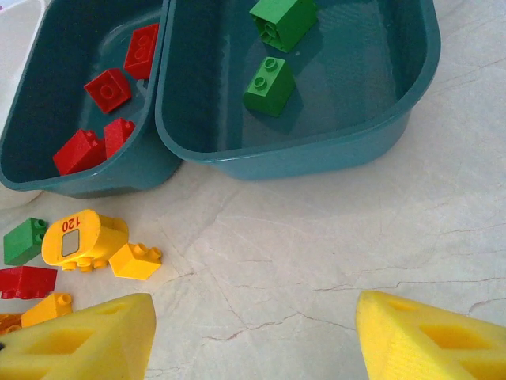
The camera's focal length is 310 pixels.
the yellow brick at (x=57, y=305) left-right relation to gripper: Left.
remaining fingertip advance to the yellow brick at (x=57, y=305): 11.6 cm.
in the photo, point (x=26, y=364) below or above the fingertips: Below.
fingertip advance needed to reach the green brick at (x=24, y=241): 17.2 cm.
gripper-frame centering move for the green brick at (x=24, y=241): Left: 21.6 cm, down: 9.9 cm.
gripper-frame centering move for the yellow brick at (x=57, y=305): Left: 15.9 cm, down: 12.2 cm.
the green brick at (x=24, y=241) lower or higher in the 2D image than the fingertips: Higher.
